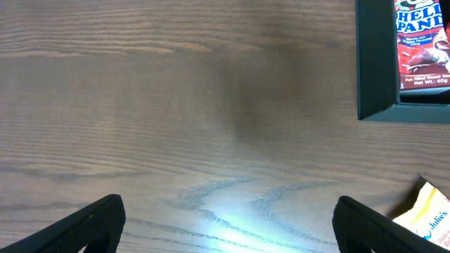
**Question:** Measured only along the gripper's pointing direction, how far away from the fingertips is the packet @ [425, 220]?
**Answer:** 4.2 in.

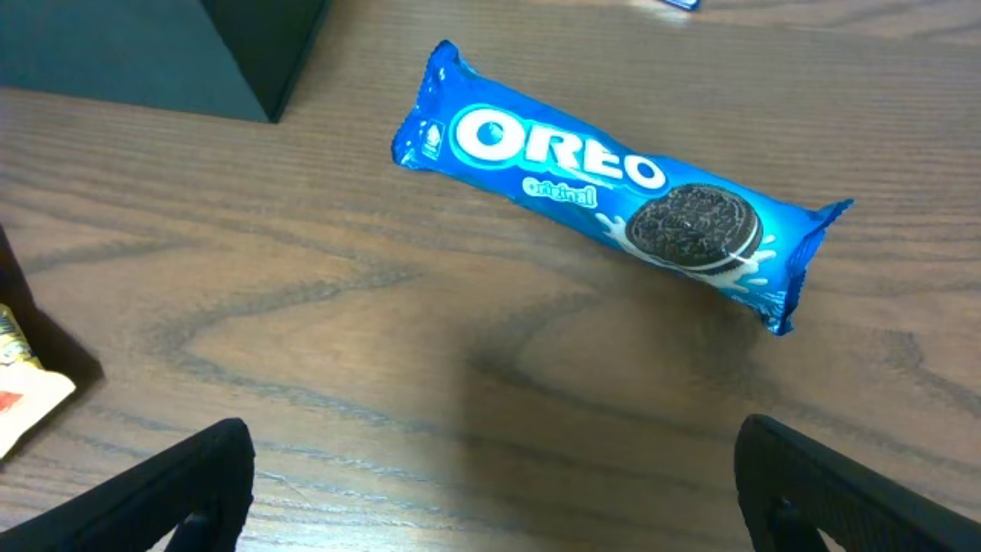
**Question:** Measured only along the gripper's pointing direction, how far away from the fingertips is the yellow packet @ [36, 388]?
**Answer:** 3.1 in.

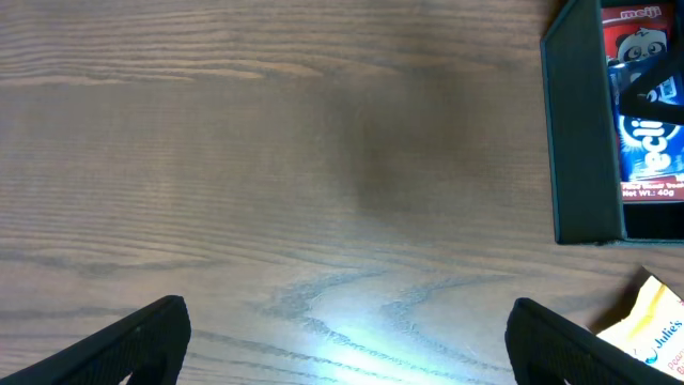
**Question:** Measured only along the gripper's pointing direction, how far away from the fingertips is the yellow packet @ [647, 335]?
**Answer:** 4.2 in.

